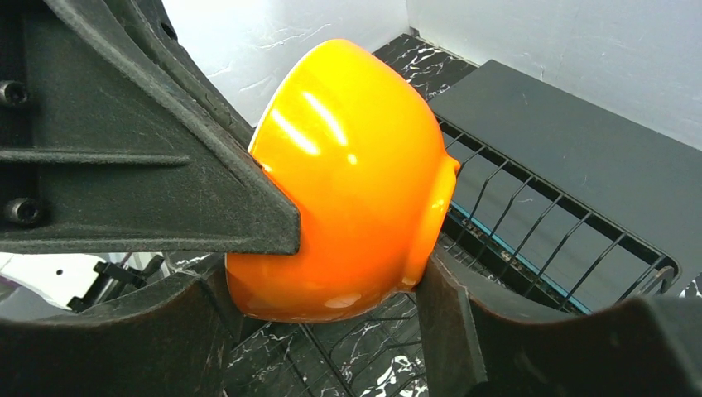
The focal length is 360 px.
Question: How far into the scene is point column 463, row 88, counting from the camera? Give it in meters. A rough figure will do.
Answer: Roughly 0.65 m.

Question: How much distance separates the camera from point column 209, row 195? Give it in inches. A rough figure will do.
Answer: Roughly 4 in from the viewpoint.

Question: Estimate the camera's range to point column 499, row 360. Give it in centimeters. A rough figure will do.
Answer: 6 cm from the camera.

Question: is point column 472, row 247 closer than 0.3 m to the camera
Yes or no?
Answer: No.

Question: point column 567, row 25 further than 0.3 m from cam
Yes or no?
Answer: Yes.

